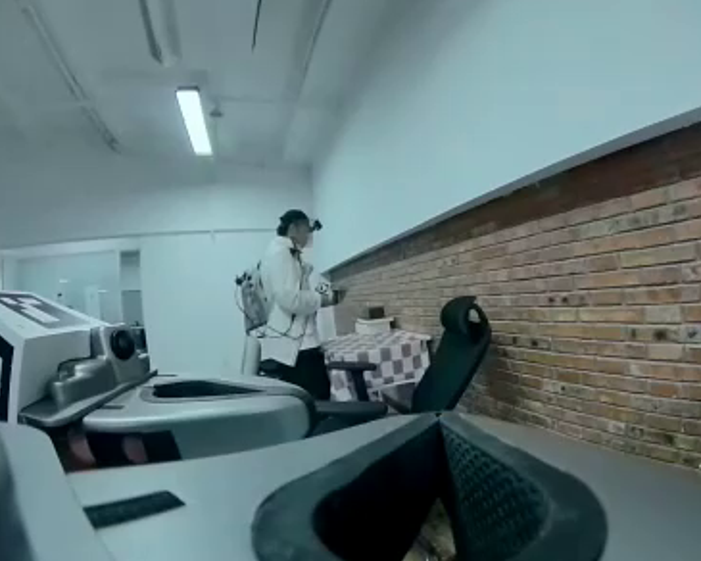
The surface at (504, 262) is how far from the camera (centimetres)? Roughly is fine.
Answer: 113
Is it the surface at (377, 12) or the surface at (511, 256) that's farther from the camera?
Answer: surface at (377, 12)
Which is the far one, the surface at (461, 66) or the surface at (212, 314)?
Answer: surface at (212, 314)
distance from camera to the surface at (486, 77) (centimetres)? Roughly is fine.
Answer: 94
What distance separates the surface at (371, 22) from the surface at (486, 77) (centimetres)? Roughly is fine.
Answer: 154
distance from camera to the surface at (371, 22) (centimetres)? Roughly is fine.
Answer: 184
